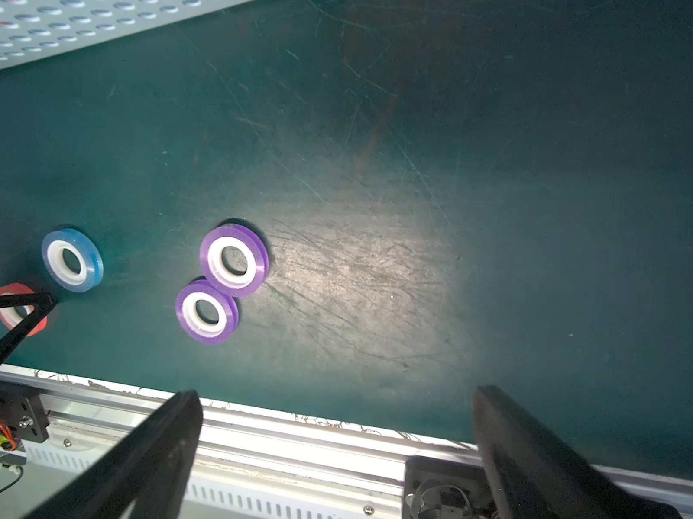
The fingertips would draw even with the purple tape roll at <231, 235> after a forward move of 13.6 cm.
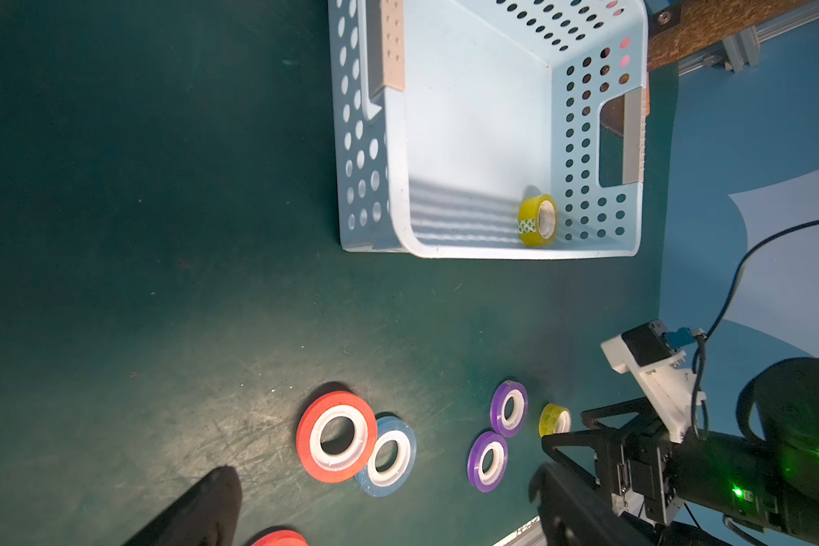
The fingertips would draw even with the red tape roll at <333, 469> after a forward move of 6.7 cm.
